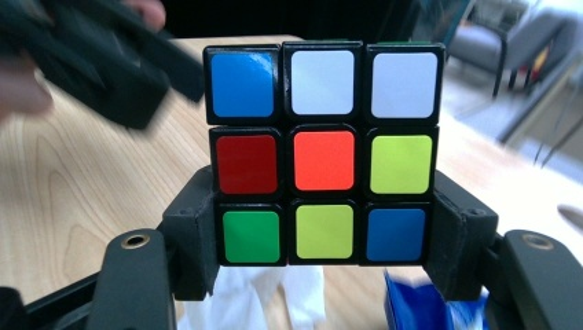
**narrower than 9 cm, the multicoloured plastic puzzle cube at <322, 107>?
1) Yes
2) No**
1

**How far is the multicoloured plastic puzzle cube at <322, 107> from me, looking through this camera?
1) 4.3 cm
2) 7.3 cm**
2

